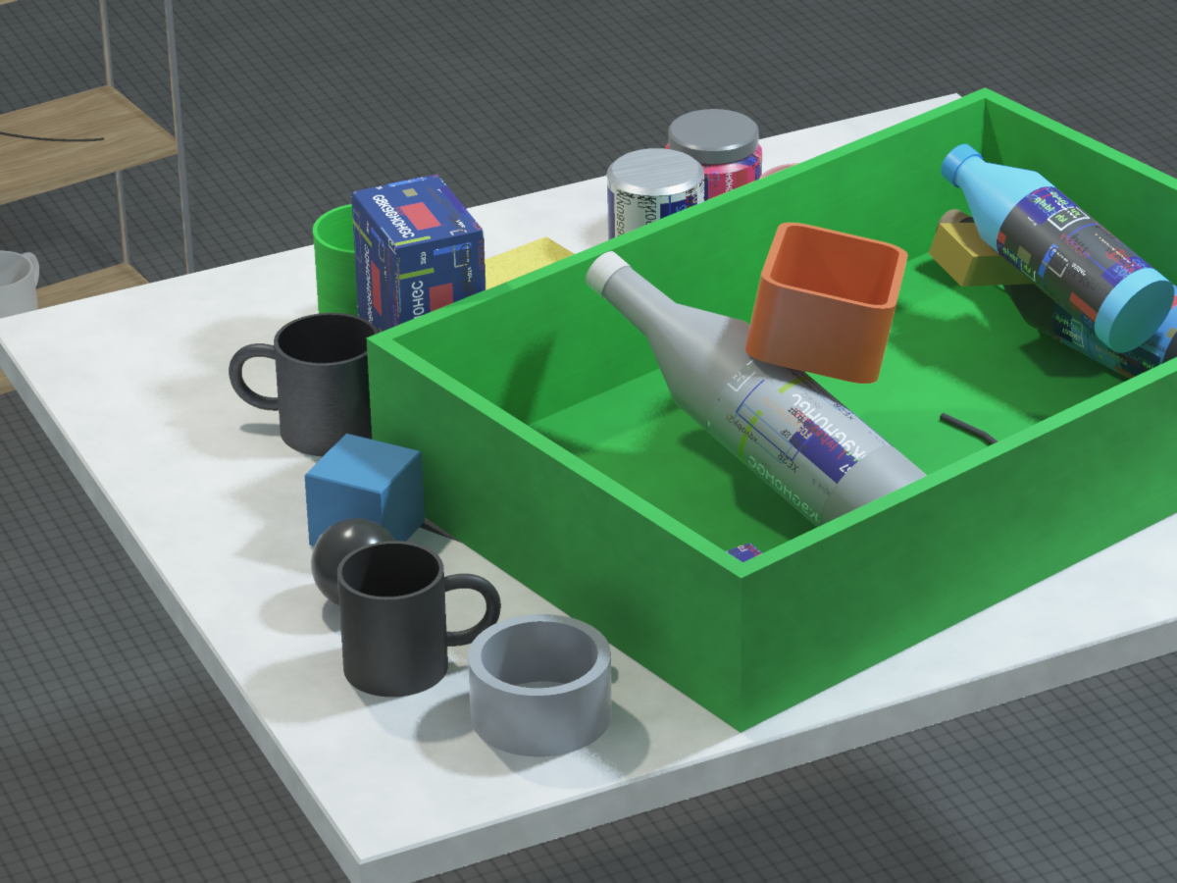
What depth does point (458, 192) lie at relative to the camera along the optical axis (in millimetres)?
4715

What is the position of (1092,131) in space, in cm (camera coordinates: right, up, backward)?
(63.7, 39.2, -482.3)

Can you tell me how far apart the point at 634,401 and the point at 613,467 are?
0.093 m

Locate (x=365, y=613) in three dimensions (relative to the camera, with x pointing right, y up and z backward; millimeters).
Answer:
(-145, -112, -2476)

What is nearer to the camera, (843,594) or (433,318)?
(843,594)

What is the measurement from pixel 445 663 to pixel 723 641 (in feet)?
0.654

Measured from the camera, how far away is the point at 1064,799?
11.923 ft

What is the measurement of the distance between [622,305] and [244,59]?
7.982 ft

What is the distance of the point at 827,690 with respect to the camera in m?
2.503

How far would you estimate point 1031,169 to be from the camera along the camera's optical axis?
295.7 centimetres

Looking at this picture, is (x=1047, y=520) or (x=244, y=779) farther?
(x=244, y=779)

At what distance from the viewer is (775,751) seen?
2465 millimetres

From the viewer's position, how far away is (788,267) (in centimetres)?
275.0

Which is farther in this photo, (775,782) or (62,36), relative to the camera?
(62,36)

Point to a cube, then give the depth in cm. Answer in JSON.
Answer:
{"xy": [366, 488], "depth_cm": 261.3}

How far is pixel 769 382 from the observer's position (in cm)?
262.1

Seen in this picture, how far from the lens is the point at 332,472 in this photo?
263.2 cm

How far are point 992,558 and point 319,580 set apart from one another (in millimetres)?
453

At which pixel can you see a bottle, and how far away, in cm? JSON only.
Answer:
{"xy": [757, 403], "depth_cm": 261.6}
